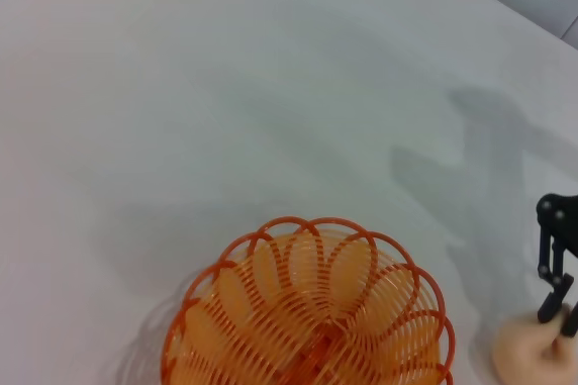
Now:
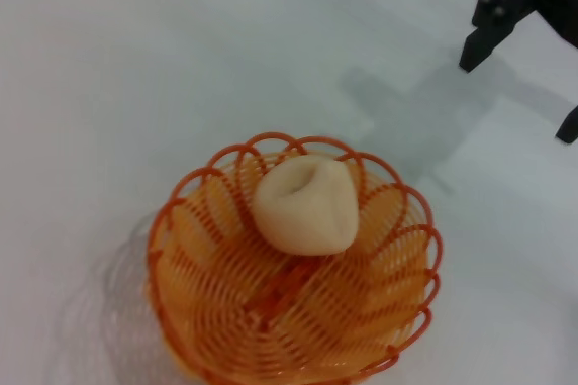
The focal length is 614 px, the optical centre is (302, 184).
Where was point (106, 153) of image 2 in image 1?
[117, 234]
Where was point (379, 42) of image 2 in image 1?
[387, 94]
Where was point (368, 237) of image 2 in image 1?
[378, 319]
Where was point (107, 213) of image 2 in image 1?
[118, 302]
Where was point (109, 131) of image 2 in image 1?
[120, 210]
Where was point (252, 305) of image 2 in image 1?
out of view
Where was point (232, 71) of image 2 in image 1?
[242, 134]
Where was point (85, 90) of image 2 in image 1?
[96, 165]
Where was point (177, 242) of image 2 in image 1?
[190, 344]
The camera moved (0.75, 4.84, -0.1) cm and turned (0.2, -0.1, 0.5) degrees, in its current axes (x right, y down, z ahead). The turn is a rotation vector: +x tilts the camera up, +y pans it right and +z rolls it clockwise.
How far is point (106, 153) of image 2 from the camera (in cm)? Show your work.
Match in image 1: (117, 234)
Lens distortion: small
With the camera's turn undone = (117, 234) rotated by (-0.2, 0.1, -0.5) degrees = (119, 238)
Shift in y = 238 - 153 = 85 px
Pixels from centre = 238 - 184 = 54 px
Depth = (focal length * move down - pixels from centre * move ahead) / shift = (614 * 4.84 - 54 * (-0.1)) / 85 = (2971.76 - (-5.4)) / 85 = 2977.16 / 85 = 35.0 cm
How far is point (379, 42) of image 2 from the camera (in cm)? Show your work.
Match in image 1: (387, 94)
Lens distortion: small
With the camera's turn undone = (387, 94) rotated by (-0.2, 0.1, -0.5) degrees = (387, 95)
Shift in y = 95 - 42 = 53 px
Pixels from centre = 95 - 184 = -89 px
Depth = (focal length * move down - pixels from centre * move ahead) / shift = (614 * 4.84 - (-89) * (-0.1)) / 53 = (2971.76 - 8.9) / 53 = 2962.86 / 53 = 55.9 cm
